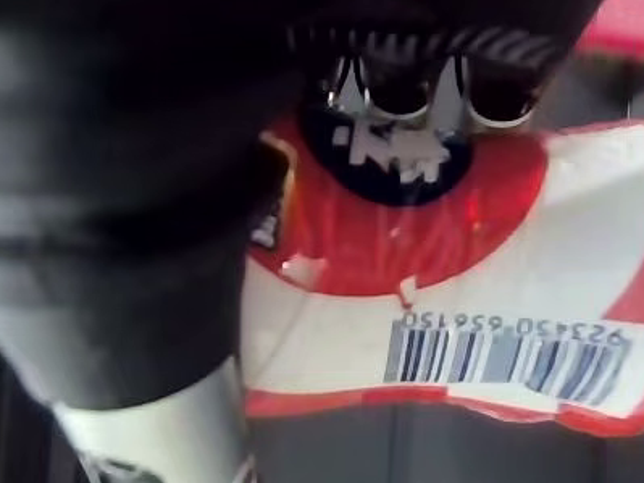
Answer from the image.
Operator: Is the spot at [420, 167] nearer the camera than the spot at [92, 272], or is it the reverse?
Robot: The spot at [92, 272]
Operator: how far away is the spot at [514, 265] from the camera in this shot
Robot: 0.090 m
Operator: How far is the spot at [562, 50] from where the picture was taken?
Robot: 0.085 m
